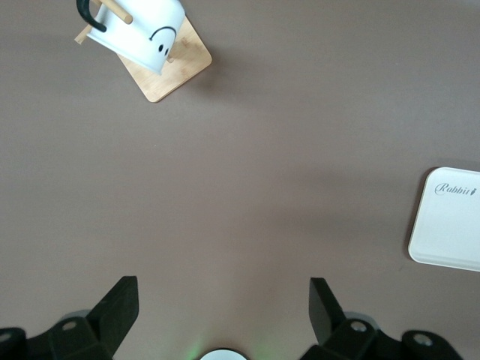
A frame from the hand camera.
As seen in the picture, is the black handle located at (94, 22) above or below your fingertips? In the picture, the black handle located at (94, 22) is above the fingertips.
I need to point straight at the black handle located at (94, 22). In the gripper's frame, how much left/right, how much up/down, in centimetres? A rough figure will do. It's 15 centimetres to the left and 22 centimetres up in the gripper's frame.
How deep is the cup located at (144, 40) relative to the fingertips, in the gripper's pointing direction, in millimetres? About 186 millimetres.
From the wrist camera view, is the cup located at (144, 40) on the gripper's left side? Yes
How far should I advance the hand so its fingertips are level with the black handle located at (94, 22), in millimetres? It's 157 millimetres.
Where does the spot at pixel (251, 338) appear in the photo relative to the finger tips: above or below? In the photo, the spot at pixel (251, 338) is below the finger tips.
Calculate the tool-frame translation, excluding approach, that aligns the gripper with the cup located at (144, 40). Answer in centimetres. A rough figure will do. In the gripper's frame, pointing the fingers straight at the cup located at (144, 40) calls for a shift of 10 centimetres to the left and 21 centimetres up.
